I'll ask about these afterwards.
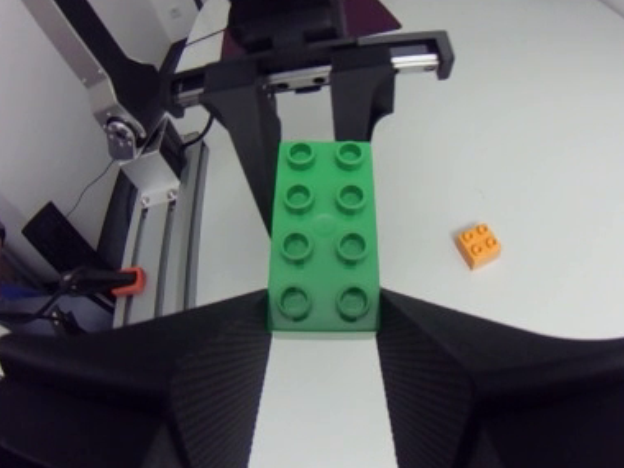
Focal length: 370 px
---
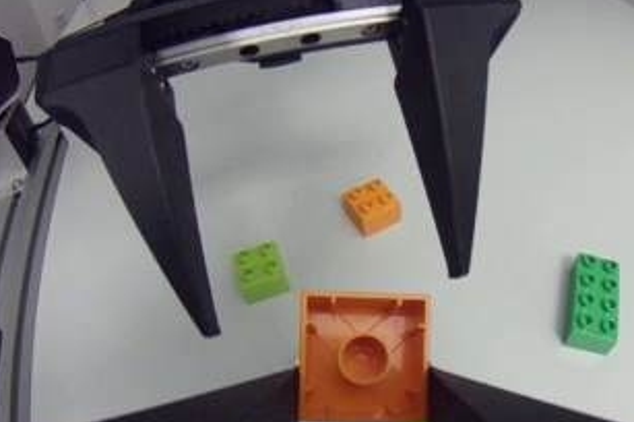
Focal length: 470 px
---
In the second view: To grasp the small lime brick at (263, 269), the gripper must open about 32 millimeters.
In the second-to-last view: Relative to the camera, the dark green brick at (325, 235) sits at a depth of 113 millimeters.
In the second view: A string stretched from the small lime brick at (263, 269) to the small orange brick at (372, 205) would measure 88 millimeters.
